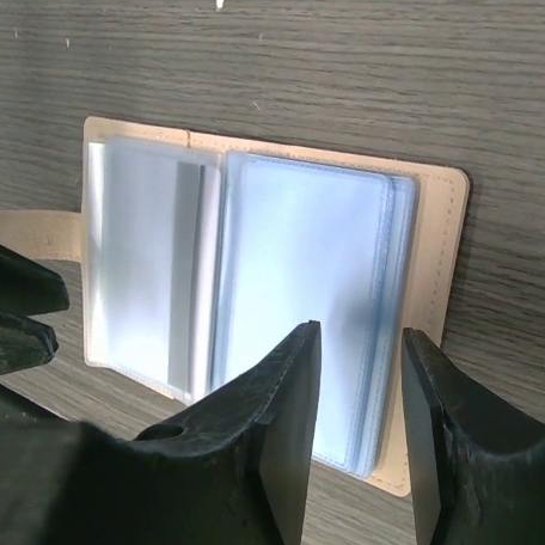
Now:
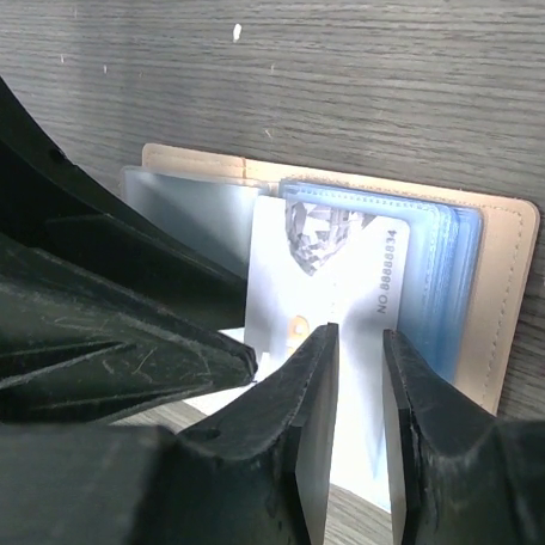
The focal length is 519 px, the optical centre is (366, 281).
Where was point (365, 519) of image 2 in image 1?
[369, 497]
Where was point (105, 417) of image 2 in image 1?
moved
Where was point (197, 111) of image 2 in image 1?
[176, 85]
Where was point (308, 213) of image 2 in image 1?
moved
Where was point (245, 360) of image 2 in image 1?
moved
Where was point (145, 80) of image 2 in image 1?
[115, 54]
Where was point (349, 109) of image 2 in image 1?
[345, 77]
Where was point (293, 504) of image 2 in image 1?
on the gripper
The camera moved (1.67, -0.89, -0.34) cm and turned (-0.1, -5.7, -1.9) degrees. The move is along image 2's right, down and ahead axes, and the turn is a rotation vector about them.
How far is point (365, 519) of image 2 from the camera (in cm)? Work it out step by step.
In image 1: (369, 497)
Lens distortion: small
With the camera's turn undone = (369, 497) rotated by (0.1, 5.7, 1.9) degrees = (414, 498)
Shift in x = 414 - 365 = 49 px
Pixels from centre = 414 - 366 = 48 px
Depth = (focal length * move right - pixels from centre * move ahead) / shift = (519 * 1.67 - 48 * (-0.34)) / 49 = (866.73 - (-16.32)) / 49 = 883.05 / 49 = 18.0 cm
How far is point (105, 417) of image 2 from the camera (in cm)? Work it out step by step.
In image 1: it moved, so can't triangulate
Depth by eye ~ 15.3 cm
